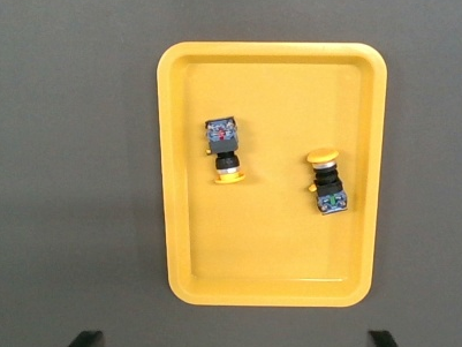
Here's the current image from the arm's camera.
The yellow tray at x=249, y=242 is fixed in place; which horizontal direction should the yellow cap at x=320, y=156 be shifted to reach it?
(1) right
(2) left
(2)
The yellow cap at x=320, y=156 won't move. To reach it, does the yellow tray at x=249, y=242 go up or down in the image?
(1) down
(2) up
(2)
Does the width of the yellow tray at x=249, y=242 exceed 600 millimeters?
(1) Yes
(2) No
(2)
